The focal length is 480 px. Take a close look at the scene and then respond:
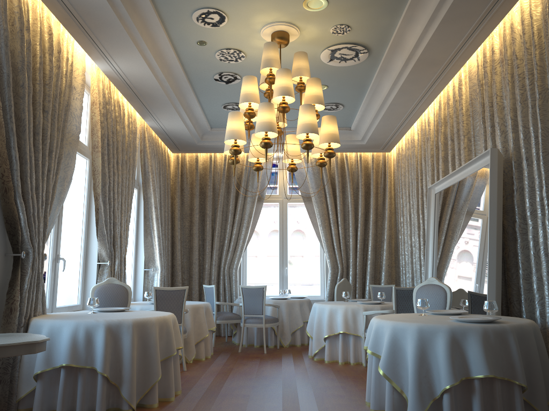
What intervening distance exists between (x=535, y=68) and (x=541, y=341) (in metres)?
2.67

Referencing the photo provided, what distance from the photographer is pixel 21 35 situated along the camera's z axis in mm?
4670

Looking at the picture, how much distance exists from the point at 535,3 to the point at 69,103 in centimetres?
530

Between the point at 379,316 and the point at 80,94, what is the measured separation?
15.0 ft

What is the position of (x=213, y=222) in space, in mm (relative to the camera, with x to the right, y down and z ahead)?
(-1382, 396, 10796)

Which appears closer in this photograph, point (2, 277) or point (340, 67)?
point (2, 277)

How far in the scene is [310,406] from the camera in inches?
178

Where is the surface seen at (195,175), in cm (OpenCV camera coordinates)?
(-179, -67, 1075)

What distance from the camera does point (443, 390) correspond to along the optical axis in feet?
12.4

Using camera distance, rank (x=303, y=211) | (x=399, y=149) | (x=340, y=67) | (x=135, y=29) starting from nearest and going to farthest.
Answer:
1. (x=135, y=29)
2. (x=340, y=67)
3. (x=399, y=149)
4. (x=303, y=211)

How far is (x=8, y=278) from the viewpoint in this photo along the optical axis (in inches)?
182

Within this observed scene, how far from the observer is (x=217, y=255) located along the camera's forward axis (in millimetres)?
10386

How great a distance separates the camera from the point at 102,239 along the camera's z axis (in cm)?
683

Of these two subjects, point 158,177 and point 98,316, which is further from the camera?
point 158,177

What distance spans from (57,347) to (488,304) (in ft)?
13.0

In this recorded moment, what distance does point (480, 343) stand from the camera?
3.79 m

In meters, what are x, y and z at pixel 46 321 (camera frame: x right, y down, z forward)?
(-2.12, 1.08, 4.42)

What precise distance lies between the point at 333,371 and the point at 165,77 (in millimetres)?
4770

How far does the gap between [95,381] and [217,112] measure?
226 inches

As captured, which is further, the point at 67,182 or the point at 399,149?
the point at 399,149

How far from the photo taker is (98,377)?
4.29 metres

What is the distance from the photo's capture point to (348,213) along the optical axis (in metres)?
10.7

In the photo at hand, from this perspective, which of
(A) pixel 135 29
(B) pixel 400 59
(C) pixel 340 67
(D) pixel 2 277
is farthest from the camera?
(C) pixel 340 67
